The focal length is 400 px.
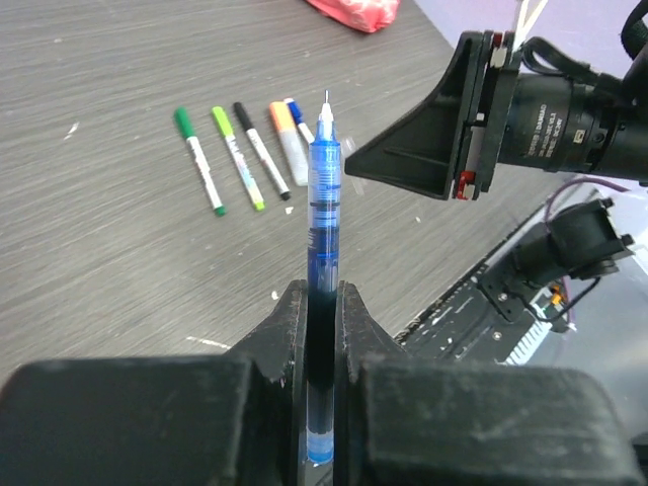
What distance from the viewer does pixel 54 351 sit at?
325 mm

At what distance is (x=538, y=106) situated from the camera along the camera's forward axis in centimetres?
22.5

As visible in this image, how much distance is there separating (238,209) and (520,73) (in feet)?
0.999

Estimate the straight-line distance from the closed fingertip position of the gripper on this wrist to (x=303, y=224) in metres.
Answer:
0.321

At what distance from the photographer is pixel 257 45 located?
0.557m

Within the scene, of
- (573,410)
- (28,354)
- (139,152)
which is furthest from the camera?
(139,152)

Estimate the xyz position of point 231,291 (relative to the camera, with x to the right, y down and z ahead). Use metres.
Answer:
(-0.094, 0.047, 0.403)

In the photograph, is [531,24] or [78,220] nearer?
[531,24]

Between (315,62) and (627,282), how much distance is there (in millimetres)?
631

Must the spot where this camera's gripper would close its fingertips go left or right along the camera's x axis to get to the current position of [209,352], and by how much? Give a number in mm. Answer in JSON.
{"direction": "left", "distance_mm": 105}

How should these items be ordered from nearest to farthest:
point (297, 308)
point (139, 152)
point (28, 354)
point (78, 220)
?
point (297, 308)
point (28, 354)
point (78, 220)
point (139, 152)

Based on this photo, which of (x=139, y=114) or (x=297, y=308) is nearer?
(x=297, y=308)

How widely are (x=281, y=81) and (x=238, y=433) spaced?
0.570m

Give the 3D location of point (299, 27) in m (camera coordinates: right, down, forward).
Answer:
(-0.038, -0.333, 0.605)

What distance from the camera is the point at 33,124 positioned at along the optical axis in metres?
0.392

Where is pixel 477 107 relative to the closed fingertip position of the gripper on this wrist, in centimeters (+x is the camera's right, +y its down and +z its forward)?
(9.2, -9.7, 8.1)

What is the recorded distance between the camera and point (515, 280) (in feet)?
1.816

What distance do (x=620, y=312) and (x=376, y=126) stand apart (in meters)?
0.490

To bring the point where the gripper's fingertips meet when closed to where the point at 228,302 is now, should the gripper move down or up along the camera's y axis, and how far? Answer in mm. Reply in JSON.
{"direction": "down", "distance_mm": 41}

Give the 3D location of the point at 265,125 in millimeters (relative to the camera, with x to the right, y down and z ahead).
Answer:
(-74, -152, 505)

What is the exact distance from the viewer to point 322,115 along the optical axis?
0.111 metres

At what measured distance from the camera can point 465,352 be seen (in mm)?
481

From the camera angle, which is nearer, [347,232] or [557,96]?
[557,96]

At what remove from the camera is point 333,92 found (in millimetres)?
577

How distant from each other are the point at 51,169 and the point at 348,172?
0.296 metres

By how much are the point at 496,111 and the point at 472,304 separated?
0.345 m

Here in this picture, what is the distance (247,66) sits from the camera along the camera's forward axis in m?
0.533
